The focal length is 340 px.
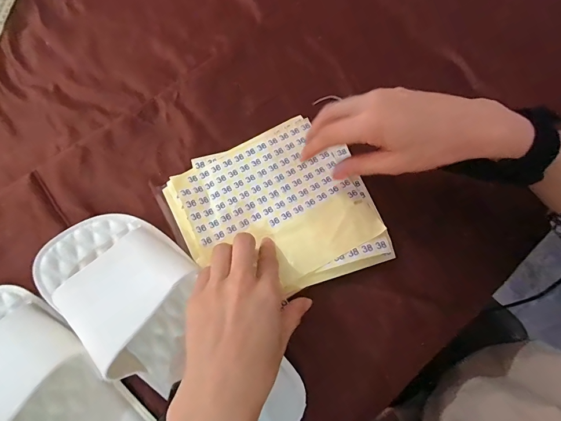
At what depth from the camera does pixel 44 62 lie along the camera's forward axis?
468mm

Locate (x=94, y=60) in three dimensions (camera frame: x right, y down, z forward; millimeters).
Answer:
(-255, -205, 462)

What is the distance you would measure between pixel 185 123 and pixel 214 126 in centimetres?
3.7

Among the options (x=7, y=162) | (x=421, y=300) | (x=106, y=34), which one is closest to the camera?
(x=421, y=300)

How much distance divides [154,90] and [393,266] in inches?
14.07

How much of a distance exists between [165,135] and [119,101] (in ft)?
0.282

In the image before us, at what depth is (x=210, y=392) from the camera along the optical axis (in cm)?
20.5

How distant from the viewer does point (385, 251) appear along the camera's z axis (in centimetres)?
32.0

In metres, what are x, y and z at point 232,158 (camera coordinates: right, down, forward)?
(-0.053, -0.057, 0.373)

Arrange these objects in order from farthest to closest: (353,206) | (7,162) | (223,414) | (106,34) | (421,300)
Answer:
(106,34)
(7,162)
(353,206)
(421,300)
(223,414)

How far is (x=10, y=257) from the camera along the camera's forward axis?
1.182 feet

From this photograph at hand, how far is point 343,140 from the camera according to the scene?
11.43 inches

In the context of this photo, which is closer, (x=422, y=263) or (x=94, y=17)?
(x=422, y=263)

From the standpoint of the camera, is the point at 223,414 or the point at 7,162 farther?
the point at 7,162

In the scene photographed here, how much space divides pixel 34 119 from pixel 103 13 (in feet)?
0.648

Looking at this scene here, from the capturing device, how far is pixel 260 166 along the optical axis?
14.57 inches

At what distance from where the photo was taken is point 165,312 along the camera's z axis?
310 mm

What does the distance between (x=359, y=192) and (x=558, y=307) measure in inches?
42.76

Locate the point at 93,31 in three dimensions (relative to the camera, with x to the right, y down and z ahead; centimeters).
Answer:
(-27.1, -25.8, 48.7)

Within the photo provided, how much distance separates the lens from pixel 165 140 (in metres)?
0.403

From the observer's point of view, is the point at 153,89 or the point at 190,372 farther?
the point at 153,89

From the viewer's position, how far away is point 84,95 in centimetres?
43.6

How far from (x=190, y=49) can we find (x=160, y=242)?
0.942ft
